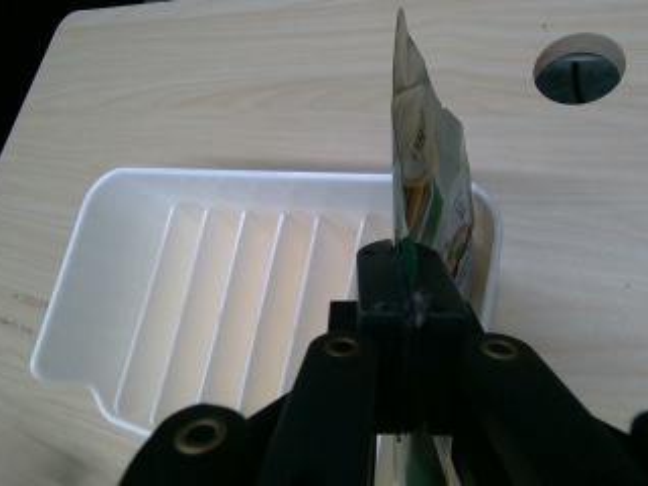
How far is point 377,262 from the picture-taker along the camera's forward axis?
101mm

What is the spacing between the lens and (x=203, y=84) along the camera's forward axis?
391mm

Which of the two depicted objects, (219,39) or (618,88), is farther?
(219,39)

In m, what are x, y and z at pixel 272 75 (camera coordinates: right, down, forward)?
(-0.041, -0.135, 0.358)

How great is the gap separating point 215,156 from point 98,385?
18.5 centimetres

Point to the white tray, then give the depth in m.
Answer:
(126, 231), 0.277 m

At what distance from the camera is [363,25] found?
0.333m

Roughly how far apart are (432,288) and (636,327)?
7.21 inches

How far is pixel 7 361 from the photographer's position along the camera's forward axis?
39.9 cm

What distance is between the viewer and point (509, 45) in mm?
276

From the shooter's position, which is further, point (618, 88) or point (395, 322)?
point (618, 88)

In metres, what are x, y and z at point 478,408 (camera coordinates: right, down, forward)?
(0.022, 0.023, 0.060)

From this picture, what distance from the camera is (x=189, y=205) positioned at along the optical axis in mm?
271

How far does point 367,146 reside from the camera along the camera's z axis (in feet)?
0.989

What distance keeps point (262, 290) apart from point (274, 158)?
0.137 meters

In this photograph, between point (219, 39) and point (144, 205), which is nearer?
point (144, 205)

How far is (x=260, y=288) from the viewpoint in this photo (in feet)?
0.777

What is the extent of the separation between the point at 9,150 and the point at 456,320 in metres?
0.564
